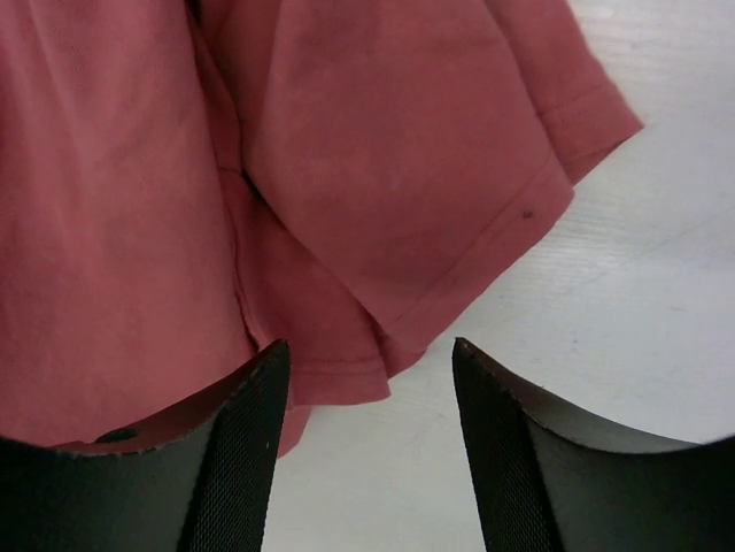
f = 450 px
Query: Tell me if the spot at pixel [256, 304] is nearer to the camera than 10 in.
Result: yes
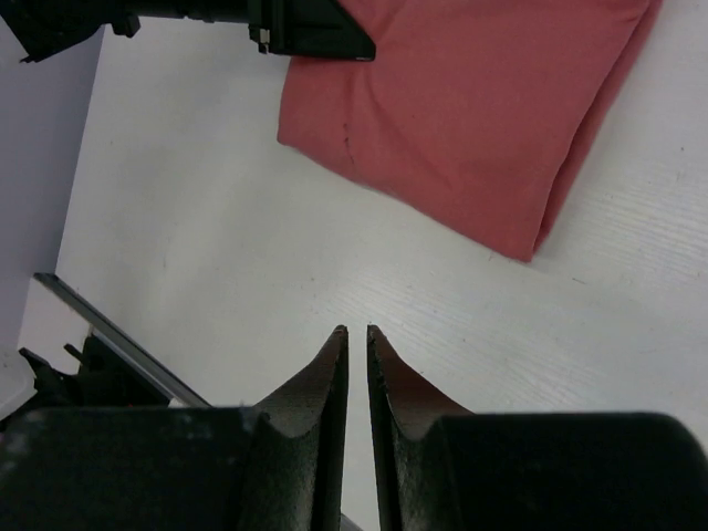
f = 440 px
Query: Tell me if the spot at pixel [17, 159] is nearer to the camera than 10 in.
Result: no
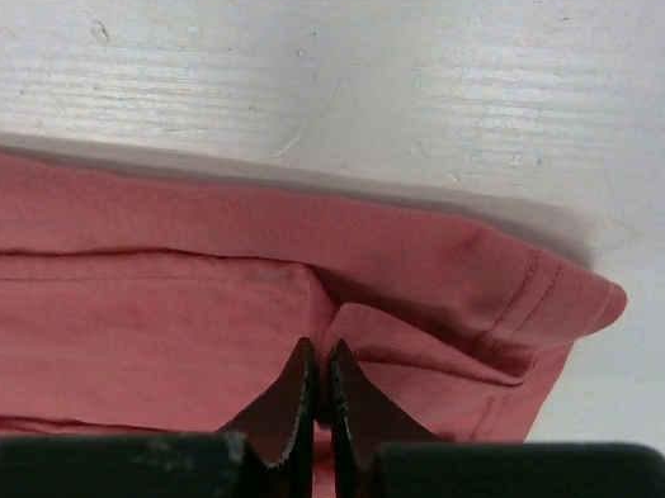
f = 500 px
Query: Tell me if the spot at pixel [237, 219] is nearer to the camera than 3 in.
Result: no
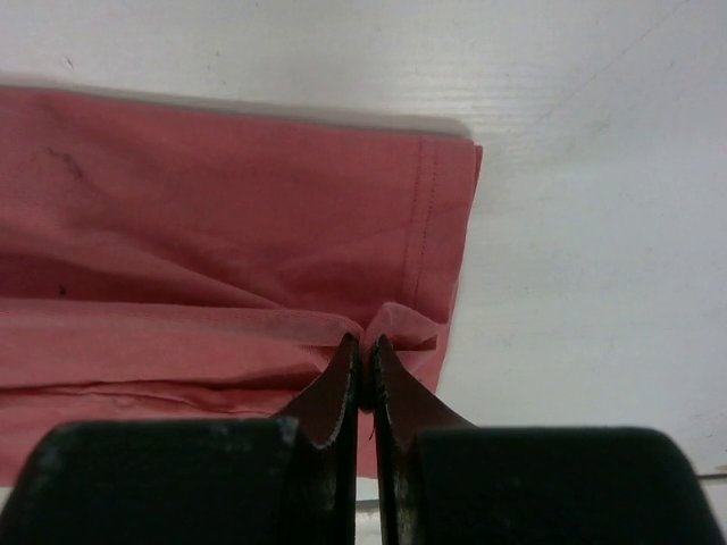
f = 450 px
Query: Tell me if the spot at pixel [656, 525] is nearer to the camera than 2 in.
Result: yes
